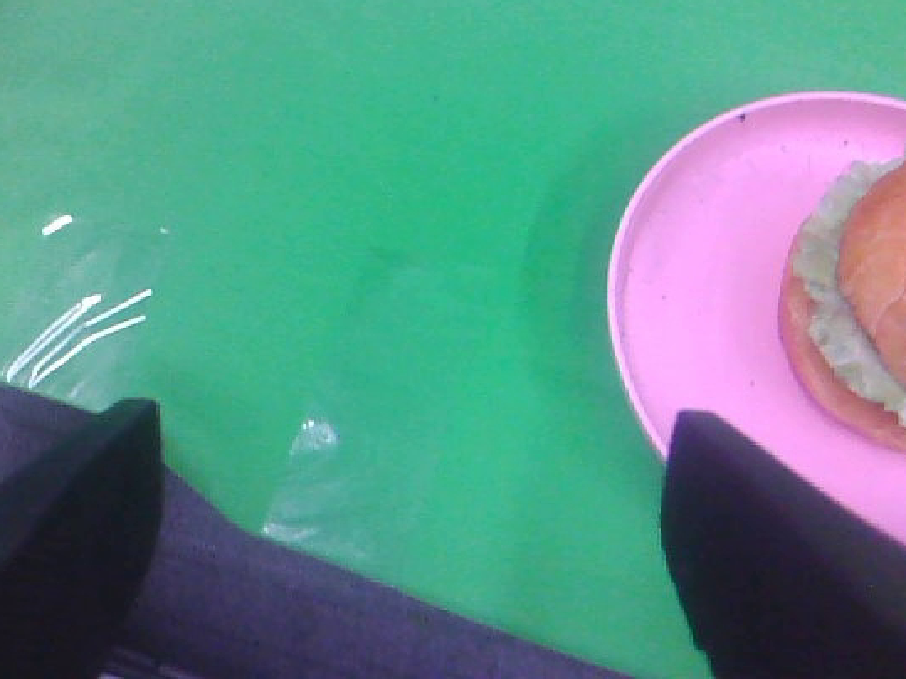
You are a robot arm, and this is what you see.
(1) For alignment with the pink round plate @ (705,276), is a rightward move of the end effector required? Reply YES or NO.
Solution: YES
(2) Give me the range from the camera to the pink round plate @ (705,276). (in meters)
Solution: 0.362
